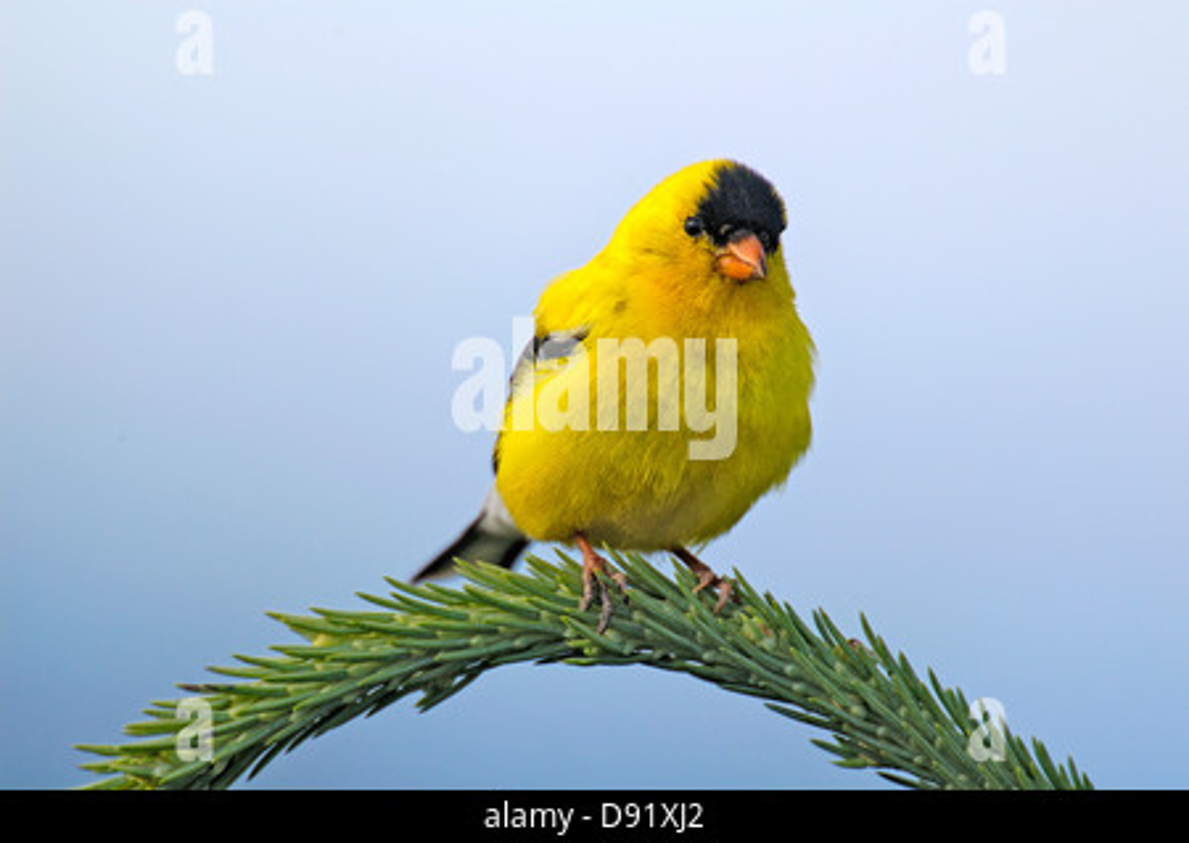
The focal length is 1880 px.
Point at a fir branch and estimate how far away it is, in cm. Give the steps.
Location: (564, 635)
Edge pixels: (80, 746), (1087, 778)
Span in pixels = sqrt((1087 - 80)^2 + (778 - 746)^2) = 1008 px
True span: about 16.6 cm
Depth = focal length * true span / span in pixels = 1880 * 16.6 / 1008 = 31.0 cm
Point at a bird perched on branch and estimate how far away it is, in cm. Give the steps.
Location: (653, 387)
Edge pixels: (511, 561), (770, 186)
Span in pixels = sqrt((770 - 511)^2 + (561 - 186)^2) = 456 px
True span: about 8.8 cm
Depth = focal length * true span / span in pixels = 1880 * 8.8 / 456 = 36.3 cm
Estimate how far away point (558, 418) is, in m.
0.357
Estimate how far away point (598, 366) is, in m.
0.354
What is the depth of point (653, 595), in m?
0.332
